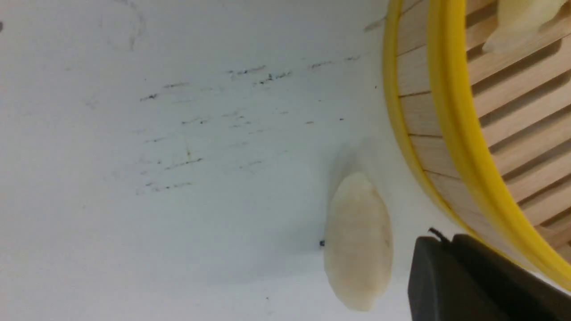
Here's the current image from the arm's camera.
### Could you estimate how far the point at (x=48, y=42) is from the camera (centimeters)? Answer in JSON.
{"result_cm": 19.0}

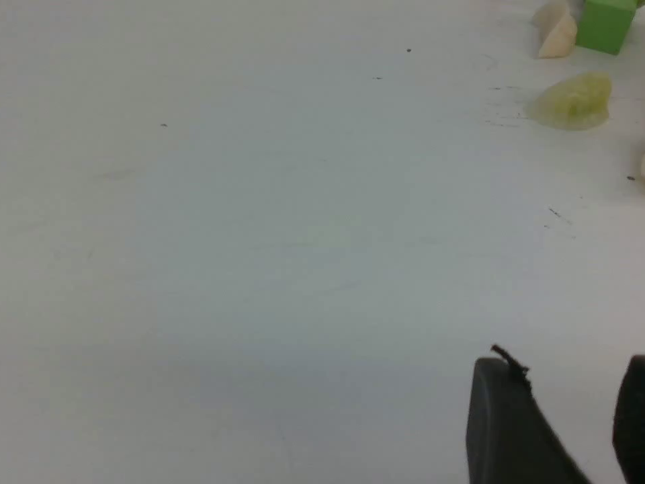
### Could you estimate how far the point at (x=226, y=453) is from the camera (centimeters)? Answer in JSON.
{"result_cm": 21.7}

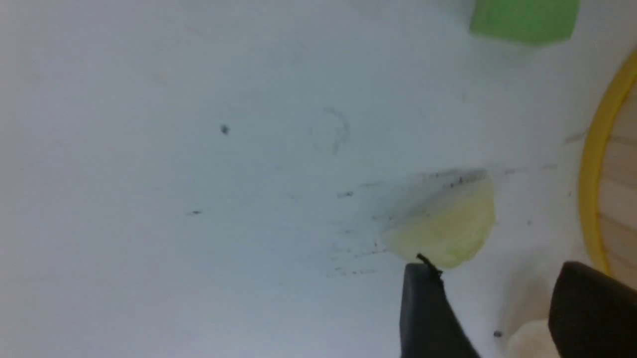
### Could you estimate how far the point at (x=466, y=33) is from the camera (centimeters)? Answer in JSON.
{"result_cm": 22.4}

